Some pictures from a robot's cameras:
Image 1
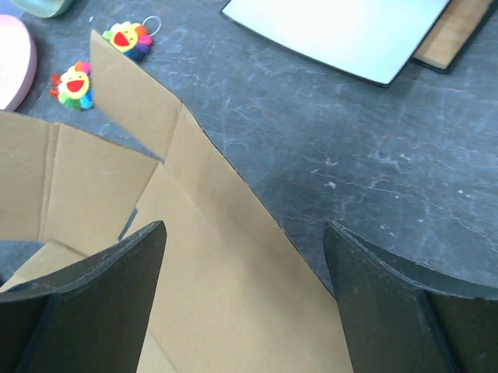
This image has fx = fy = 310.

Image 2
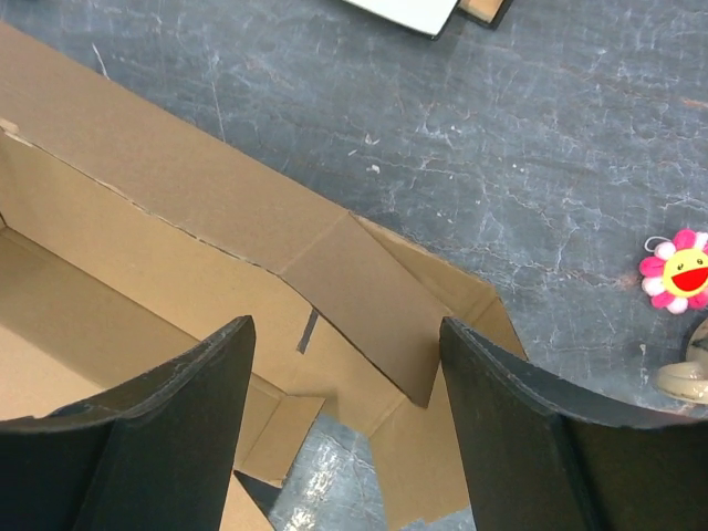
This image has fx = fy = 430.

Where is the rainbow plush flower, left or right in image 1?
left
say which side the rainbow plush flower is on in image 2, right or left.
right
